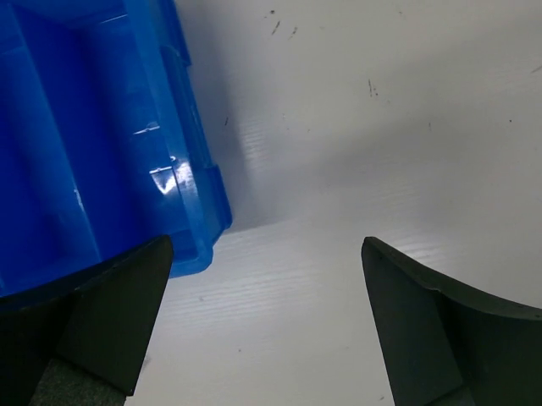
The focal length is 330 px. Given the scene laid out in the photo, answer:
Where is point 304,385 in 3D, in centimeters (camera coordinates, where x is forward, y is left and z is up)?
(31.3, -2.5, -17.6)

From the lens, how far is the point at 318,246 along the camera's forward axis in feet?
0.930

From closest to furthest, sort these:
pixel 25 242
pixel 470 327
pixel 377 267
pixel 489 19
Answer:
pixel 470 327
pixel 377 267
pixel 489 19
pixel 25 242

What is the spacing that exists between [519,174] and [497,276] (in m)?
0.086

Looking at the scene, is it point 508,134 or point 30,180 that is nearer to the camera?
point 508,134

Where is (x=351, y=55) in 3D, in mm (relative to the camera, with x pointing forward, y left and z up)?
(251, -56, 111)

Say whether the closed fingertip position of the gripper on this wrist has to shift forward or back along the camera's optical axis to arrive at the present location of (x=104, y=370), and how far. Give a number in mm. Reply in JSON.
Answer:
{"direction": "back", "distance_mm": 55}

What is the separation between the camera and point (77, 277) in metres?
0.094

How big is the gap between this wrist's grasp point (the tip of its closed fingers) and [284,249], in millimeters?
140

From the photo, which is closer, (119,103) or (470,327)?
(470,327)

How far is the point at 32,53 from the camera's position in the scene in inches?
8.44

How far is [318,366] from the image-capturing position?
1.009 feet

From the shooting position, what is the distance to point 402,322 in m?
0.101

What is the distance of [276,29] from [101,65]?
14.3 centimetres

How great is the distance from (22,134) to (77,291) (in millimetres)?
271

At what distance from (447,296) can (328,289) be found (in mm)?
217

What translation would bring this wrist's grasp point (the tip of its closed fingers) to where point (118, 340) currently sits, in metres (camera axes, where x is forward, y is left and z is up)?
(-0.048, 0.044, -0.024)

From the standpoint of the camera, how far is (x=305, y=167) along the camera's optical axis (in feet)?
0.889

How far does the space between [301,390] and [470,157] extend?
0.842 ft

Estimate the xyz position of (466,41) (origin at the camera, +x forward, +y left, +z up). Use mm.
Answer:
(243, -139, 118)

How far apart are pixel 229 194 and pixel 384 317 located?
18.7cm

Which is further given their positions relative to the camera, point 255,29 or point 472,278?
point 472,278

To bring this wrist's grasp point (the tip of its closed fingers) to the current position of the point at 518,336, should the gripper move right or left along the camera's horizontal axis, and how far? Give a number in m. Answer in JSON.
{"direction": "right", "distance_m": 0.044}

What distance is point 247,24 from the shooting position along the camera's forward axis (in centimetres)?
25.3

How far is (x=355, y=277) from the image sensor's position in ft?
0.940

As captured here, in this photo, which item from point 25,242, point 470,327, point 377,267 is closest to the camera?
point 470,327

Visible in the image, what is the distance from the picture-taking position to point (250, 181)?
27.7cm
